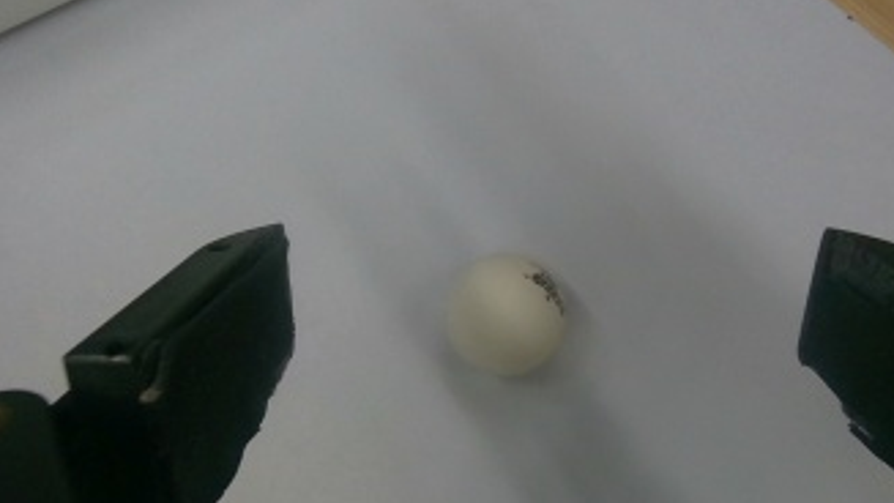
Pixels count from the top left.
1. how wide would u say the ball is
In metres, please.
0.037 metres
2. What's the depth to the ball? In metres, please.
0.183 metres
